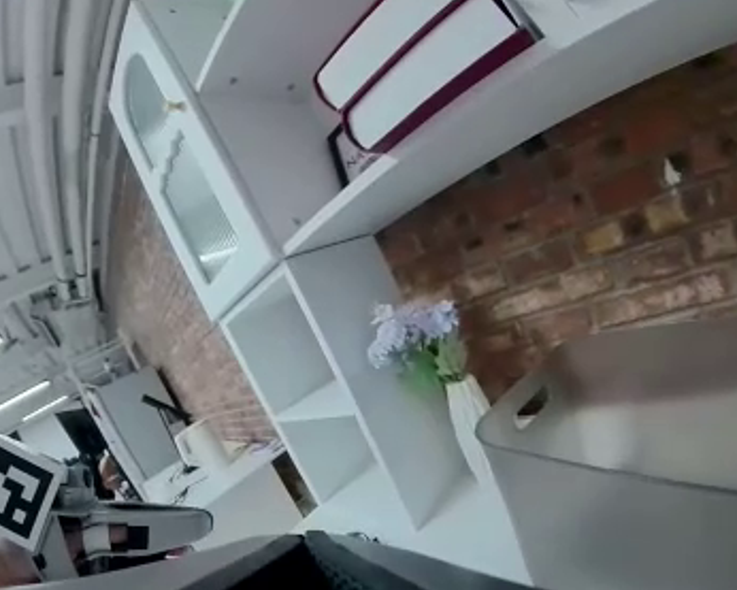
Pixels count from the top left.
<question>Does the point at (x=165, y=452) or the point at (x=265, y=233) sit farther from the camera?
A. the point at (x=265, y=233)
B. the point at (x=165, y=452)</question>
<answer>B</answer>
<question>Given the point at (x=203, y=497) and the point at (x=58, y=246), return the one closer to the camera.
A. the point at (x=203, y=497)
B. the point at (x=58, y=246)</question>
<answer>A</answer>
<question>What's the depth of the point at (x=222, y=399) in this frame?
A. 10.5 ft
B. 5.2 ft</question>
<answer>B</answer>
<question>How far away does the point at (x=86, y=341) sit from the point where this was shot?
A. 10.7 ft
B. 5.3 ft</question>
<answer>A</answer>
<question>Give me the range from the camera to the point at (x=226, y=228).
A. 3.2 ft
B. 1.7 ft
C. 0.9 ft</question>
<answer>B</answer>
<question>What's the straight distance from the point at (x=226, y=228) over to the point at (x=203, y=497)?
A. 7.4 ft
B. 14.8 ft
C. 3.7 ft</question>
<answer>C</answer>
